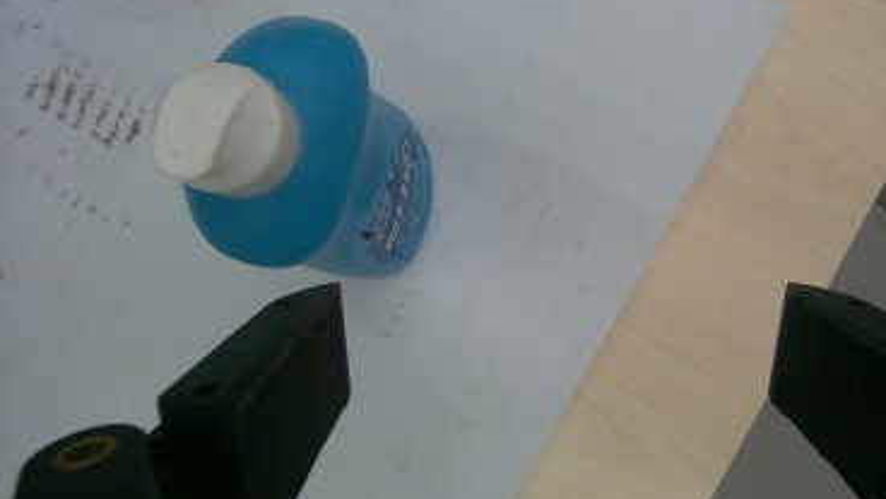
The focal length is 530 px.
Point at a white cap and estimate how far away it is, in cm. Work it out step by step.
Location: (227, 136)
Opposite edges: (212, 192), (243, 68)
Span in pixels = √((243 − 212)² + (192 − 68)²) = 128 px
Real span ≈ 3.2 cm
Depth = focal length × real span ÷ span in pixels = 530 × 3.2 ÷ 128 = 13.2 cm
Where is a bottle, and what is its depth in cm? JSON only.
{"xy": [294, 153], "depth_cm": 14.3}
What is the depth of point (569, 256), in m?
0.32
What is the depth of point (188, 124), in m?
0.12
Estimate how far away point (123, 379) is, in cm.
31.8
